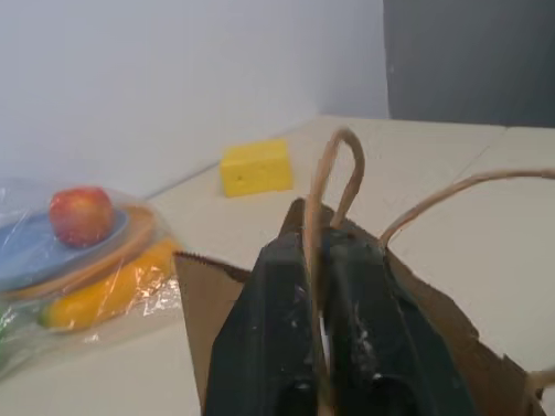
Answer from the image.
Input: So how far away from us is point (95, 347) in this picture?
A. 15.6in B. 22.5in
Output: A.
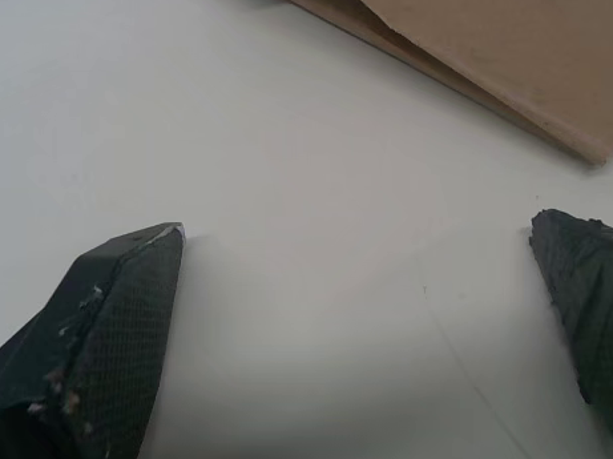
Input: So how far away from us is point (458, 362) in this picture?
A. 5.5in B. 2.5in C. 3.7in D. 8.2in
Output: C.
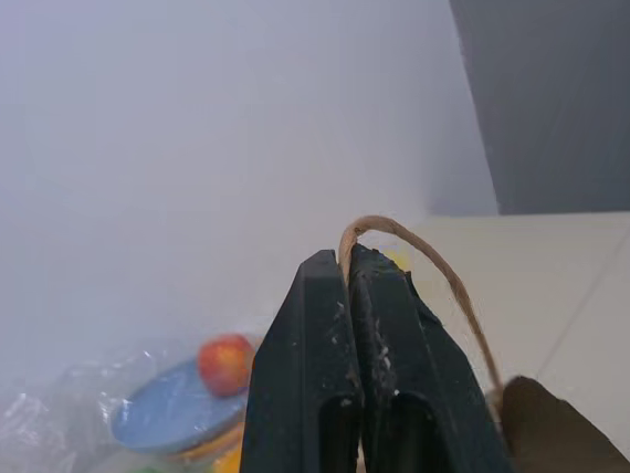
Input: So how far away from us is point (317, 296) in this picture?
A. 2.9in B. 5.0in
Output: A.
